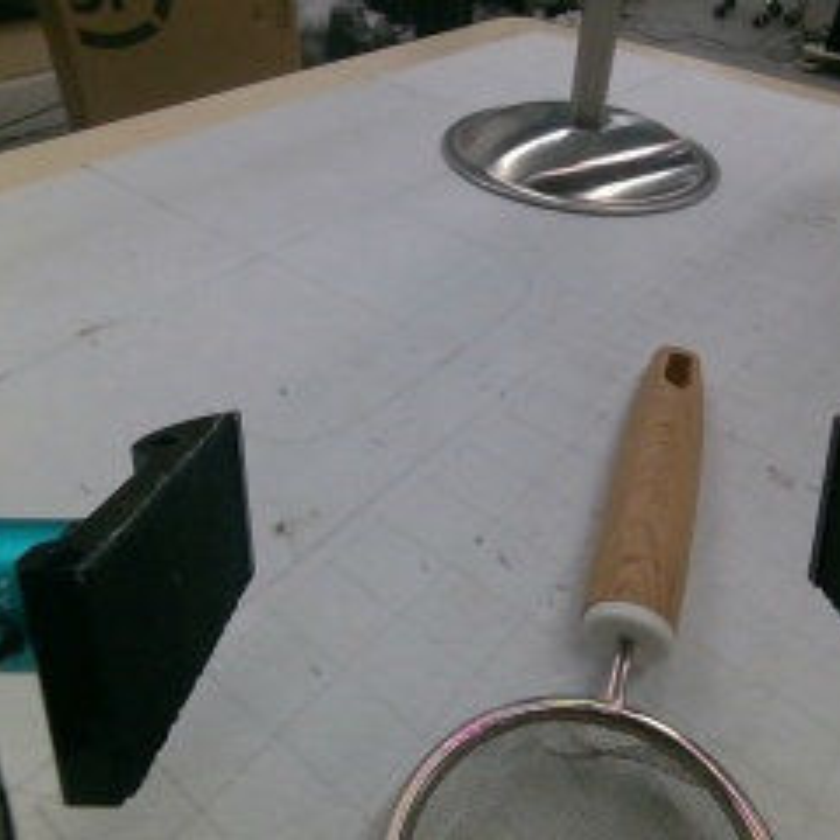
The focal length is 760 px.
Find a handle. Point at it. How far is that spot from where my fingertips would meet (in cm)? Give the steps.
Where the fingertips would meet: pixel (523, 470), depth ≈ 11.4 cm
Handle: pixel (635, 589), depth ≈ 17.0 cm
Forward = object depth - fingertip depth = 17.0 - 11.4 = 5.6 cm
Right of the fingertips ≈ 3.0 cm
Down from the fingertips ≈ 3.0 cm
Straight-line distance = √(forward² + right² + down²) = √(5.6² + 3.0² + 3.0²) = 7.0 cm
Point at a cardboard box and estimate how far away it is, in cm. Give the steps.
Location: (145, 54)
Edge pixels: (54, 64), (299, 64)
Size in the image = 299 - 54 = 245 px
Actual size ≈ 53.0 cm
Distance from the camera = focal length · actual size / size in the image = 760 · 53.0 / 245 = 164.4 cm
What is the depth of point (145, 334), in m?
0.266
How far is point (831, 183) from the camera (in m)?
0.408
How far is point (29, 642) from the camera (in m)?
0.072
